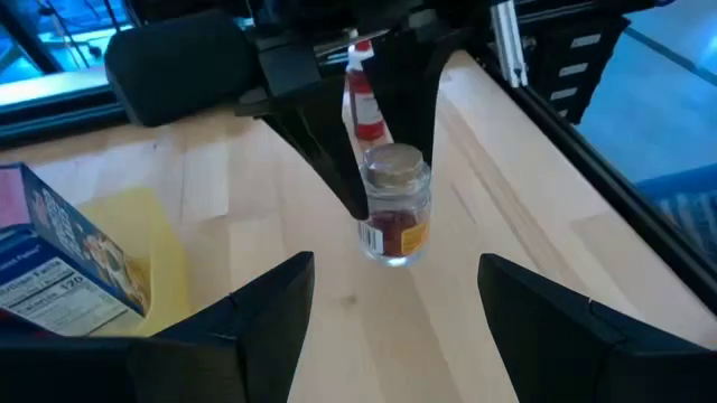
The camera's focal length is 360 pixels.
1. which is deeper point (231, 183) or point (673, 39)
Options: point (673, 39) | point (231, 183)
point (673, 39)
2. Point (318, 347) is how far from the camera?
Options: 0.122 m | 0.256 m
0.256 m
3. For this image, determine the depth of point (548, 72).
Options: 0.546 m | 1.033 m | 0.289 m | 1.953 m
0.546 m
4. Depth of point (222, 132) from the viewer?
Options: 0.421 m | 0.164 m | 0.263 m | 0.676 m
0.421 m
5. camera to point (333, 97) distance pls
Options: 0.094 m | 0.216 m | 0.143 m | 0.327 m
0.143 m
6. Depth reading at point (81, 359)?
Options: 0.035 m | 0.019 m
0.035 m
